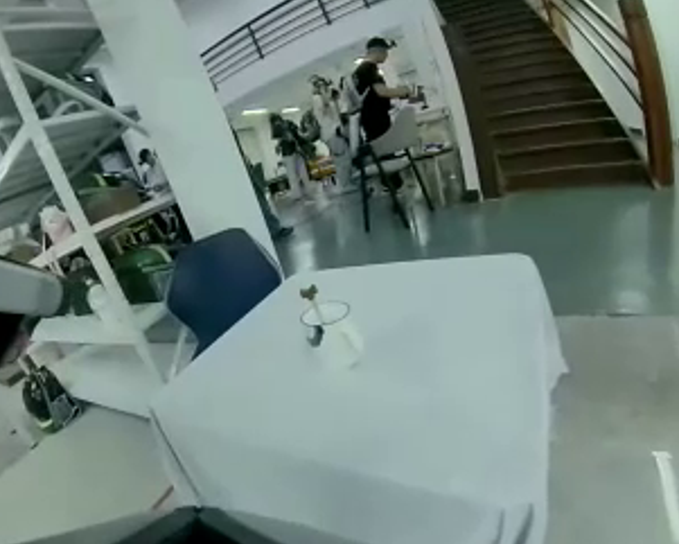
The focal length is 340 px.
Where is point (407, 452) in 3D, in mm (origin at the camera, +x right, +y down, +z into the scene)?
(93, 210, 392)

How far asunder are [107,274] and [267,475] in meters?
1.04

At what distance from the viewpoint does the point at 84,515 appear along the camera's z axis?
0.96 meters

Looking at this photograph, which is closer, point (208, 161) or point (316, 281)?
point (316, 281)

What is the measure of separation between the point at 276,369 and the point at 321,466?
249 mm

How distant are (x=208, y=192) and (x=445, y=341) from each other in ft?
3.85

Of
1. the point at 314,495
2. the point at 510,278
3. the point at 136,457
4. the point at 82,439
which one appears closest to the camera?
the point at 314,495

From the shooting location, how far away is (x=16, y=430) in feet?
4.68

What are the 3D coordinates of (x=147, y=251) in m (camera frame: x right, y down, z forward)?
(-0.886, -0.131, 1.458)

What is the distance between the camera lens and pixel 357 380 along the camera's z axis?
54.3 centimetres

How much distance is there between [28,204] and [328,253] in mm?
2306

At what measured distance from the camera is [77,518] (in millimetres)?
939

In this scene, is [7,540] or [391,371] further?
[7,540]

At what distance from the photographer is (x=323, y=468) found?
0.40 metres

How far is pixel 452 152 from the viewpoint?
3.20 m

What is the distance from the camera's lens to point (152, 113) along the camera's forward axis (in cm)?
125.9

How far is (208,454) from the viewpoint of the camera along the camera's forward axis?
51.2 cm

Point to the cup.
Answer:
(330, 319)
